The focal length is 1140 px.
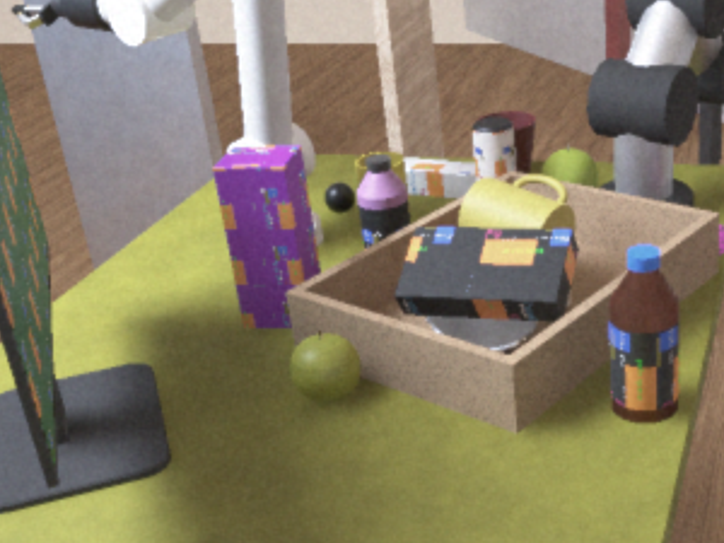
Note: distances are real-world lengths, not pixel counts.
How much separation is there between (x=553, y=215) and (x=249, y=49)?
0.420 metres

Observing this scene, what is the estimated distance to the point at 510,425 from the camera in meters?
1.064

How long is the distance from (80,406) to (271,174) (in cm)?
30.8

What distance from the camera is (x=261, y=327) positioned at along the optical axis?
1.322m

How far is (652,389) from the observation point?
103.2 cm

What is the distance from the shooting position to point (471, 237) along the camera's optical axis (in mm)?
1194

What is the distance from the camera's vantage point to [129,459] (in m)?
1.092

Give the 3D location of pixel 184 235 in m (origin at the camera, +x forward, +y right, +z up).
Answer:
(1.607, -0.240, 0.049)

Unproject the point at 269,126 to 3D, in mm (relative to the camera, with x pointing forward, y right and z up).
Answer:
(1431, -112, 177)

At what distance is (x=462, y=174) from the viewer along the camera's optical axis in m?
1.592

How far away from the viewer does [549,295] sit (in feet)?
3.661

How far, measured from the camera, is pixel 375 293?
4.312ft

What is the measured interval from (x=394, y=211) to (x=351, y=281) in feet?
0.514

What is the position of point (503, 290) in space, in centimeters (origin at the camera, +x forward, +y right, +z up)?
(113.8, 14.2, -1.9)

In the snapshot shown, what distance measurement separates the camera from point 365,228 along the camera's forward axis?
4.665ft
